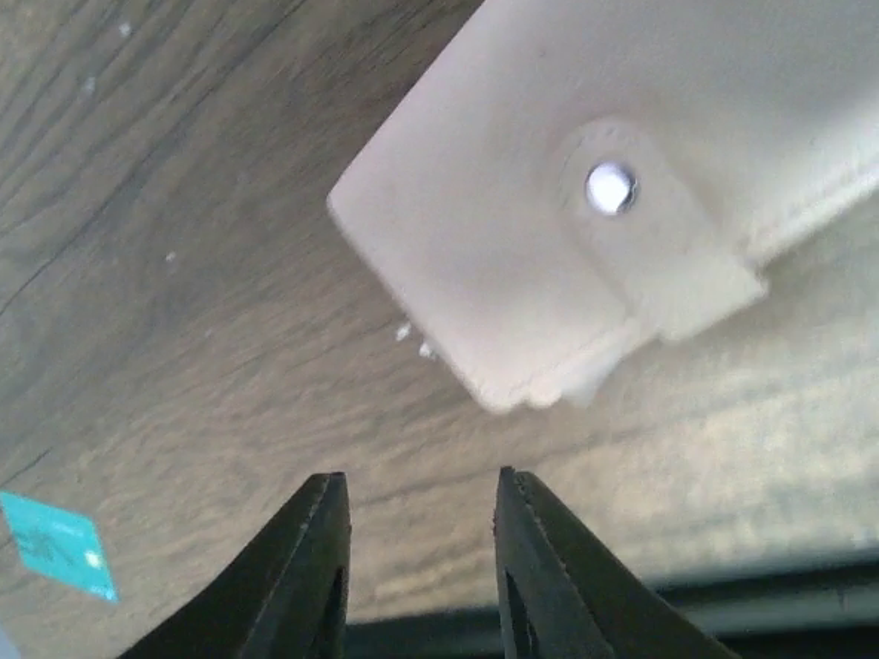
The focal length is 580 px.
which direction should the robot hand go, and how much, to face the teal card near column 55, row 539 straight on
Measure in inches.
7 inches to the left, then 7 inches down
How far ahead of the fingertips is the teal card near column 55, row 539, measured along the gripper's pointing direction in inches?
about 6 inches
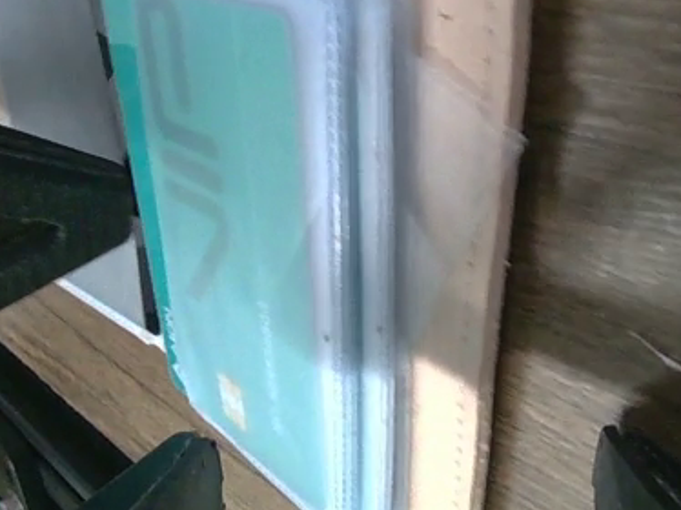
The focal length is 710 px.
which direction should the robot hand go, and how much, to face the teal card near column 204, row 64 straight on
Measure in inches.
1 inch to the left, then 2 inches up
